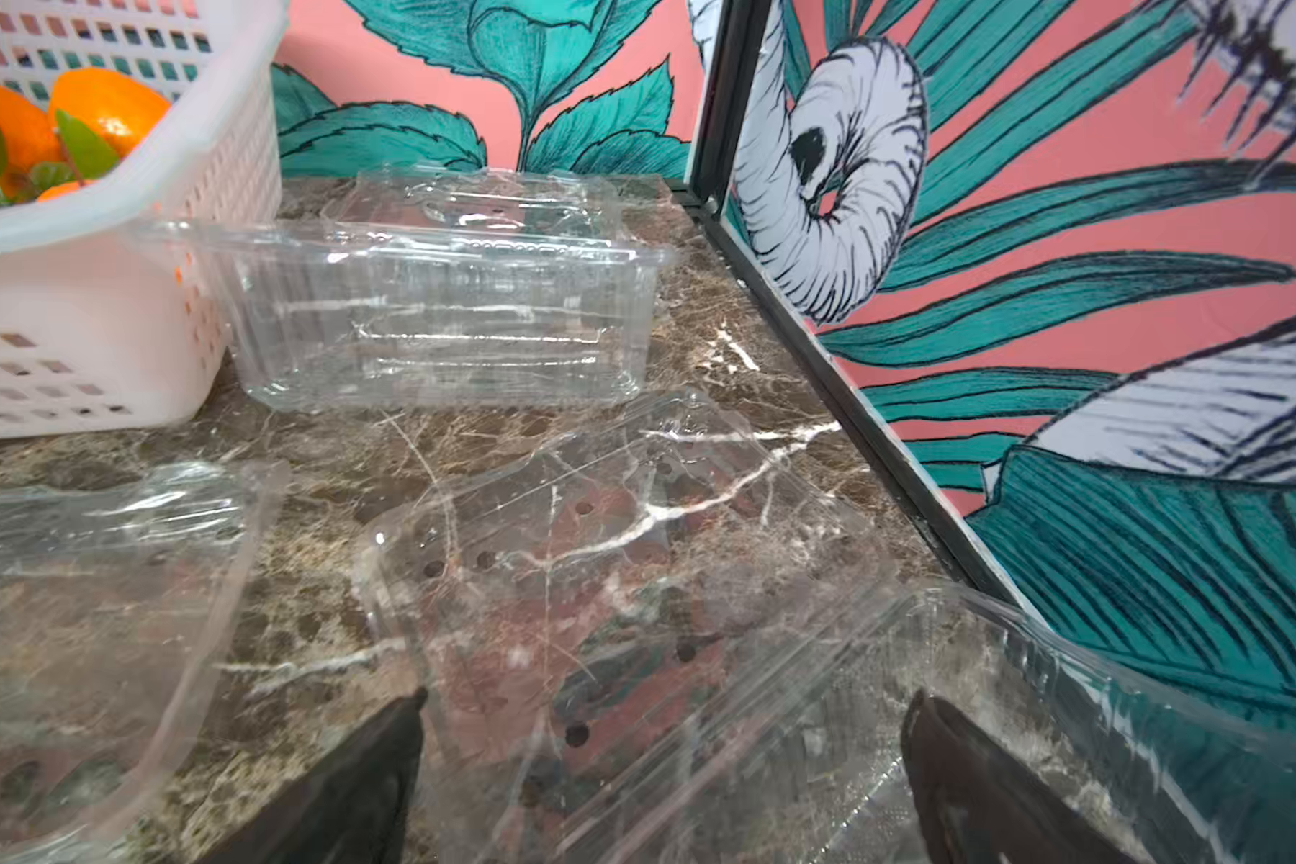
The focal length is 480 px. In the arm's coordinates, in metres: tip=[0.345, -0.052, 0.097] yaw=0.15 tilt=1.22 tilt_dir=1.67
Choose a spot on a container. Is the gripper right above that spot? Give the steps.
Container: at (114, 571)
Going straight down, the gripper lands at: (626, 802)
Gap right in the image ≈ -0.188 m
Gap up in the image ≈ 0.057 m
Image right, in the arm's axes = (cos(yaw), sin(yaw)) = (cos(0.15), sin(0.15)) = (0.989, 0.149)
Image up, in the arm's axes = (-sin(yaw), cos(yaw)) = (-0.149, 0.989)
Move = gap right * image right + gap up * image up = -0.188 * (0.989, 0.149) + 0.057 * (-0.149, 0.989) = (-0.194, 0.028) m
Target = tip + move = (0.345, -0.052) + (-0.194, 0.028) = (0.151, -0.024) m
Length of the move = sqrt((-0.194)^2 + 0.028^2) = 0.196 m
Lined up (within 0.02 m)? 0.196 >= 0.02, so no
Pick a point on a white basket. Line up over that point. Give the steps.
White basket: at (100, 331)
Going straight down, the gripper lands at: (626, 802)
Gap right in the image ≈ -0.187 m
Gap up in the image ≈ 0.105 m
Image right, in the arm's axes = (cos(yaw), sin(yaw)) = (cos(0.15), sin(0.15)) = (0.989, 0.149)
Image up, in the arm's axes = (-sin(yaw), cos(yaw)) = (-0.149, 0.989)
Move = gap right * image right + gap up * image up = -0.187 * (0.989, 0.149) + 0.105 * (-0.149, 0.989) = (-0.201, 0.076) m
Target = tip + move = (0.345, -0.052) + (-0.201, 0.076) = (0.144, 0.024) m
Length of the move = sqrt((-0.201)^2 + 0.076^2) = 0.215 m
Lined up before moving (within 0.02 m)? 0.215 >= 0.02, so no
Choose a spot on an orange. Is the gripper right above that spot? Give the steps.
Orange: at (114, 103)
Going straight down, the gripper lands at: (626, 802)
Gap right in the image ≈ -0.285 m
Gap up in the image ≈ 0.257 m
Image right, in the arm's axes = (cos(yaw), sin(yaw)) = (cos(0.15), sin(0.15)) = (0.989, 0.149)
Image up, in the arm's axes = (-sin(yaw), cos(yaw)) = (-0.149, 0.989)
Move = gap right * image right + gap up * image up = -0.285 * (0.989, 0.149) + 0.257 * (-0.149, 0.989) = (-0.320, 0.212) m
Target = tip + move = (0.345, -0.052) + (-0.320, 0.212) = (0.025, 0.160) m
Length of the move = sqrt((-0.320)^2 + 0.212^2) = 0.384 m
Lined up (within 0.02 m)? 0.384 >= 0.02, so no
